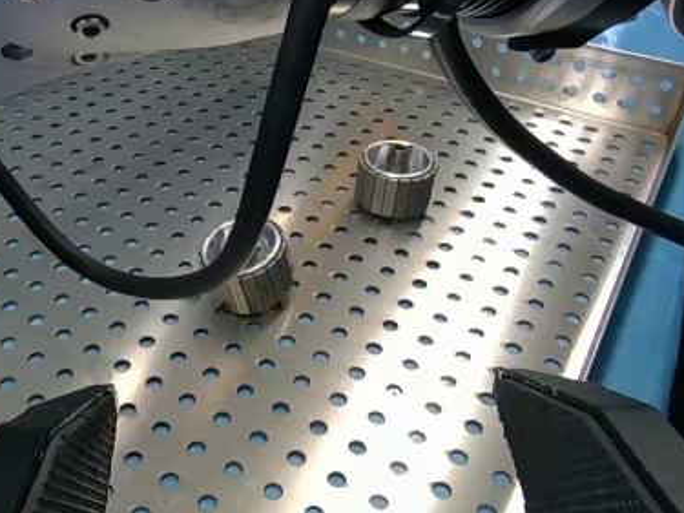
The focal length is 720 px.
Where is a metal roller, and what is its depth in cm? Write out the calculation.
Position in the image: (396, 168)
Opposite edges: (356, 179), (433, 179)
Apparent size = 433 - 356 = 77 px
Physical size ~ 3.5 cm
Distance = focal length * physical size / apparent size = 720 * 3.5 / 77 = 32.7 cm
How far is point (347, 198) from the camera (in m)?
0.36
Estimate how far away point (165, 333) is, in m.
0.29
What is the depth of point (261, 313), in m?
0.30
